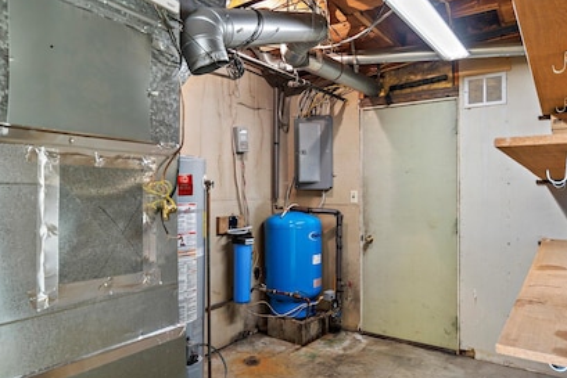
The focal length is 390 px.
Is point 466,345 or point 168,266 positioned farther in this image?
point 466,345

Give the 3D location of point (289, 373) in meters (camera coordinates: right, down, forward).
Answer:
(0.05, 1.44, 2.98)

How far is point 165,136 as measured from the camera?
146 centimetres

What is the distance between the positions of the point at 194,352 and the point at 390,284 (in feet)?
6.70

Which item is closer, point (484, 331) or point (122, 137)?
point (122, 137)

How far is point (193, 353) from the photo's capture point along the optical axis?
2455 millimetres

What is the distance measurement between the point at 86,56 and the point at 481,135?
3.10 metres

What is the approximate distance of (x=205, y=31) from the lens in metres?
1.80

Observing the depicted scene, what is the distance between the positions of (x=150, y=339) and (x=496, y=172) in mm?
2991

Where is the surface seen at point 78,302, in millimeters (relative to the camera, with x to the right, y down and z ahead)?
(-631, 351, 1193)

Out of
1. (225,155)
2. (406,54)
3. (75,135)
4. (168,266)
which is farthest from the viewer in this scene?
(225,155)

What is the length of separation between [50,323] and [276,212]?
3.14m

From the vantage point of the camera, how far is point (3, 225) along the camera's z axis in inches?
40.7

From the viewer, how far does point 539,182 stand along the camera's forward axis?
9.27 feet

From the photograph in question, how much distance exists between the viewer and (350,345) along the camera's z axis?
355 cm

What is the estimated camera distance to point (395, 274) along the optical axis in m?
3.70

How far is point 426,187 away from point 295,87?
1692 millimetres

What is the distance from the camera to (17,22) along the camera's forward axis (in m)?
1.07

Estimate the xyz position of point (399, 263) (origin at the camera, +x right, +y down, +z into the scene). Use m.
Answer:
(1.12, 0.72, 3.68)

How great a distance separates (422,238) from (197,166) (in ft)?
7.21

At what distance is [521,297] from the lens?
138 centimetres

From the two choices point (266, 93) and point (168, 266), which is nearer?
point (168, 266)

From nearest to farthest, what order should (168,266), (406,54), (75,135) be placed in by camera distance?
(75,135), (168,266), (406,54)
